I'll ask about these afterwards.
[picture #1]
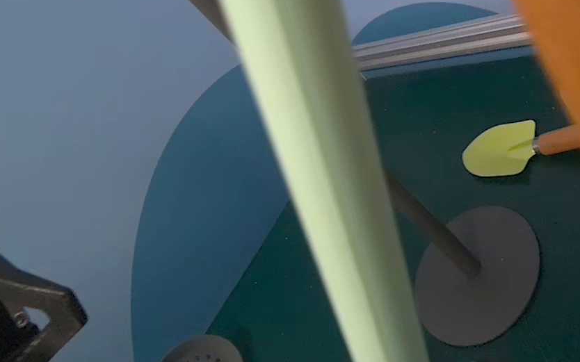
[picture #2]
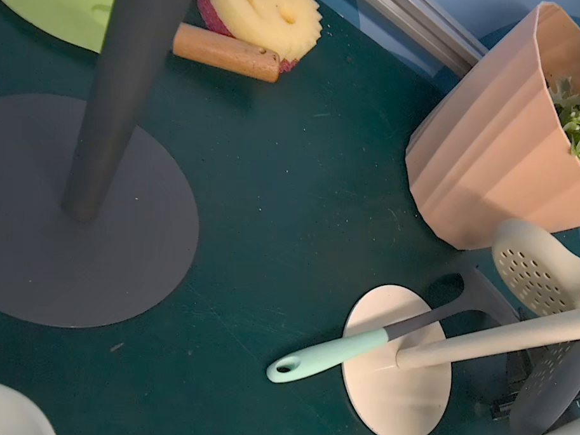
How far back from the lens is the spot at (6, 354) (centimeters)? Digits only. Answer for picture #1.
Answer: 24.6
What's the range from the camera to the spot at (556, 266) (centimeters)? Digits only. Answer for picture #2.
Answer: 26.0
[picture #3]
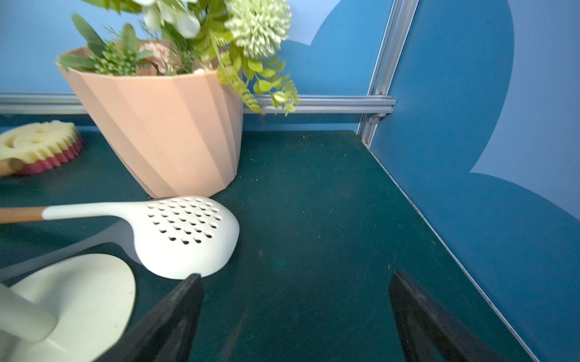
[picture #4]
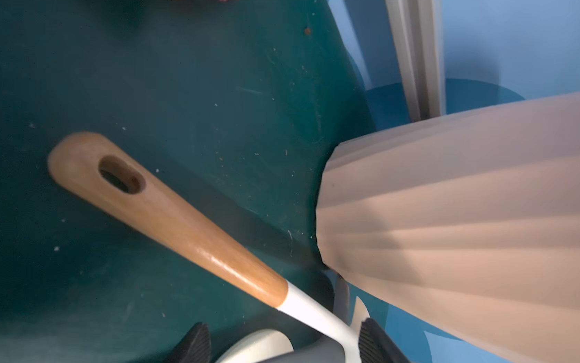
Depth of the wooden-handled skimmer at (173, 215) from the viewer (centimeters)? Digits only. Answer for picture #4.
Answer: 9.7
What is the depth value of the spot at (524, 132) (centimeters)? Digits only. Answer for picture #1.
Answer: 49.4
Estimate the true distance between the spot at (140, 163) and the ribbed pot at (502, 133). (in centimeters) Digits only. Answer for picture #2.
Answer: 27.9
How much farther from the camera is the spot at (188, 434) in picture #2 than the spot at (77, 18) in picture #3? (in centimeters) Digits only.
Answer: 8.8
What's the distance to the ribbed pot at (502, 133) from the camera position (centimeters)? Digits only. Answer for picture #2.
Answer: 34.2
